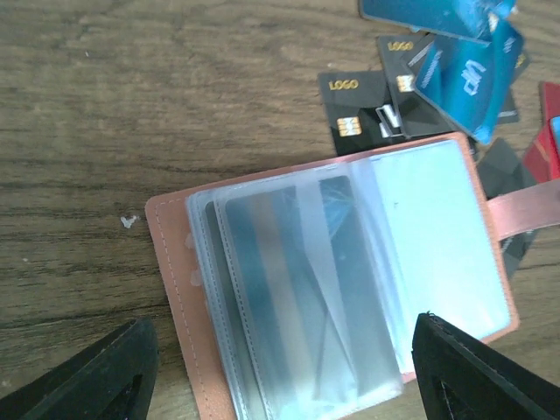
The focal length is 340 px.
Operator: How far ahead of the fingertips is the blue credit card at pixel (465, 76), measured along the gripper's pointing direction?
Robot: 128 millimetres.
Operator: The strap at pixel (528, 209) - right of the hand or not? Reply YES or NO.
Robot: YES.
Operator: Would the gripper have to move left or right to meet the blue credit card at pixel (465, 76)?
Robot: Right.
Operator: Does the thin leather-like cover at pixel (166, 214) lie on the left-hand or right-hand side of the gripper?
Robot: Left.
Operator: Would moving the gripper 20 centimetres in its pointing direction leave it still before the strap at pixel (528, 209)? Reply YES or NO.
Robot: NO.
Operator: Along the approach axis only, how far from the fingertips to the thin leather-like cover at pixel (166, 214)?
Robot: 44 millimetres.
